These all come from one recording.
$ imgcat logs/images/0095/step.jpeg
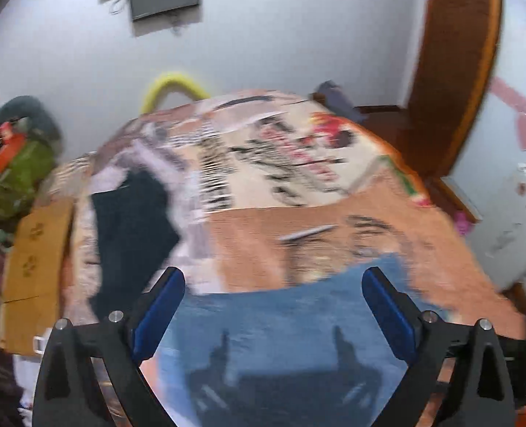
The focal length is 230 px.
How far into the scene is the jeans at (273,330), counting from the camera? 23.5 cm
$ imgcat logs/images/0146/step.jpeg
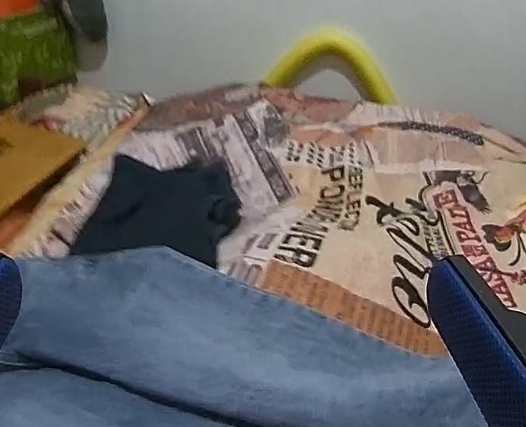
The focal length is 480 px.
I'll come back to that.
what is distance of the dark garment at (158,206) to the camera 66.2 cm
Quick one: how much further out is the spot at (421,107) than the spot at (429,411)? 125.1 cm
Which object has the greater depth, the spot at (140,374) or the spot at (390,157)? the spot at (390,157)
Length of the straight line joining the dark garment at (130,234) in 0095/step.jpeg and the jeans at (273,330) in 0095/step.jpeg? 31.4 cm
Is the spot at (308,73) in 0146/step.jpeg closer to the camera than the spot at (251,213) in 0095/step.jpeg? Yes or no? no
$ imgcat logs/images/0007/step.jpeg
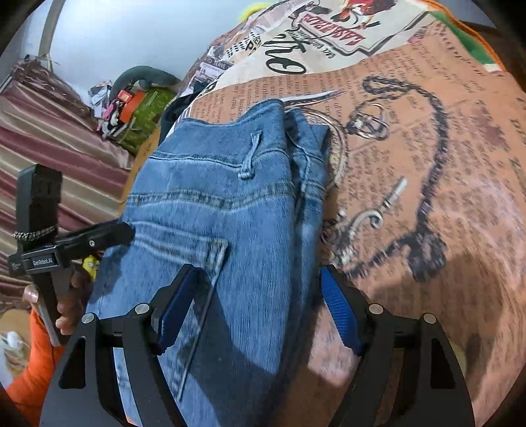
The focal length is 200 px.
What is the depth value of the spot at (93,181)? 130.9 cm
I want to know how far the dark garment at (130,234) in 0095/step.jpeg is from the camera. 37.6 cm
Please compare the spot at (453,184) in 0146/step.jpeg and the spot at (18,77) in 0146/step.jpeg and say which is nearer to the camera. the spot at (453,184) in 0146/step.jpeg
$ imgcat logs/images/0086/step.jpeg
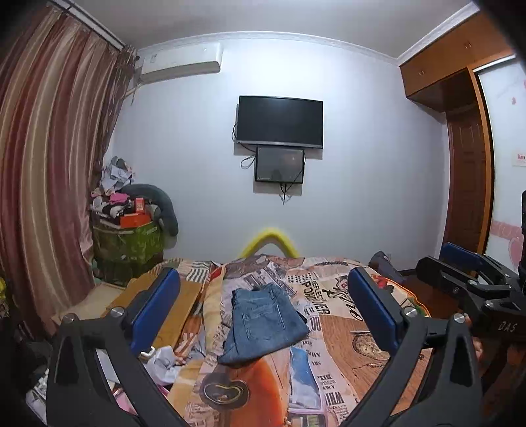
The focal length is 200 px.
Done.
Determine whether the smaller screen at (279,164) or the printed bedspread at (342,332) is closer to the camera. the printed bedspread
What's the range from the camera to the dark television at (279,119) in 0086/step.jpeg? 157.2 cm
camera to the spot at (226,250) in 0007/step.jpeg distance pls 11.8 cm
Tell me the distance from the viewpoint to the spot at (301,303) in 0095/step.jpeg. 26.0 cm
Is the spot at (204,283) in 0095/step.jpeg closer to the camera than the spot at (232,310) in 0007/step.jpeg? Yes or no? no
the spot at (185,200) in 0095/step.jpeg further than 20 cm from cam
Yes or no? yes
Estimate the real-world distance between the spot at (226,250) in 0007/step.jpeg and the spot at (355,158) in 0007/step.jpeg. 12.1 cm
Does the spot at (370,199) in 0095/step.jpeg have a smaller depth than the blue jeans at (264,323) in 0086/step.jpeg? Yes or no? yes
